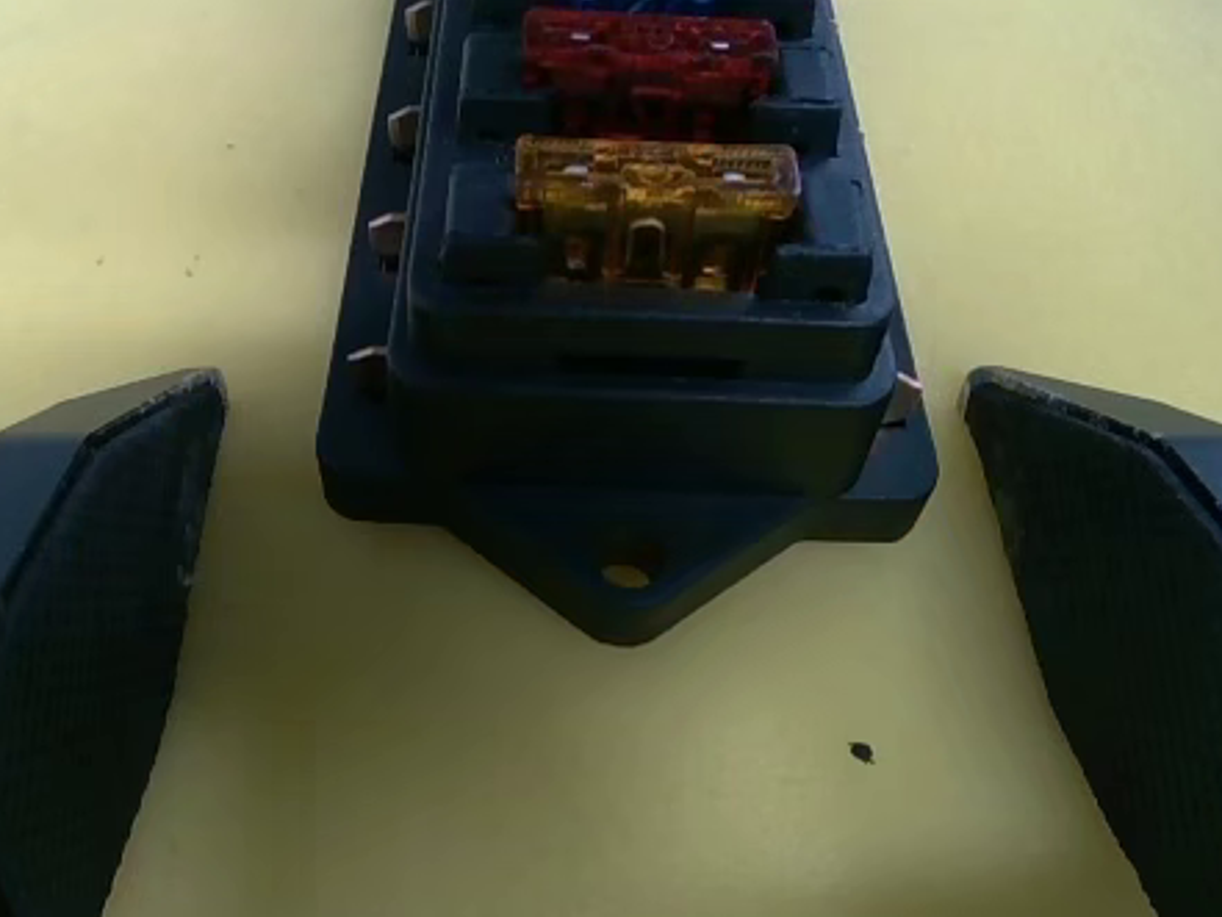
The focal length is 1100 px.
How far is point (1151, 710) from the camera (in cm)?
7.1
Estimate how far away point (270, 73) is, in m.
0.128
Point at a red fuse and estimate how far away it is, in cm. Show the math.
Position in the image: (655, 78)
Edge pixels: (525, 69), (771, 84)
Size in the image = sqrt((771 - 525)^2 + (84 - 69)^2) = 246 px
Physical size: about 2.0 cm
Depth = focal length * physical size / size in the image = 1100 * 2.0 / 246 = 8.9 cm
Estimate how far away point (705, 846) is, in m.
0.078
